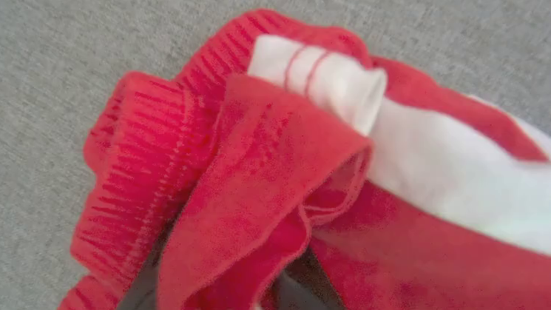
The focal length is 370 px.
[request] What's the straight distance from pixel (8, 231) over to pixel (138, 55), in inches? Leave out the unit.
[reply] 3.5
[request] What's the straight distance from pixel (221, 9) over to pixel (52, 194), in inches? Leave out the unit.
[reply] 3.7
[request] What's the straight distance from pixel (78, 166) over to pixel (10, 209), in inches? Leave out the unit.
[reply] 1.4
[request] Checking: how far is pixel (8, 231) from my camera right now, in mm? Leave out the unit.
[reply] 130
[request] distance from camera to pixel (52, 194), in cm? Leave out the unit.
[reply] 13.0
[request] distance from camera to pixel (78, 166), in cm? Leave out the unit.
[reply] 13.0
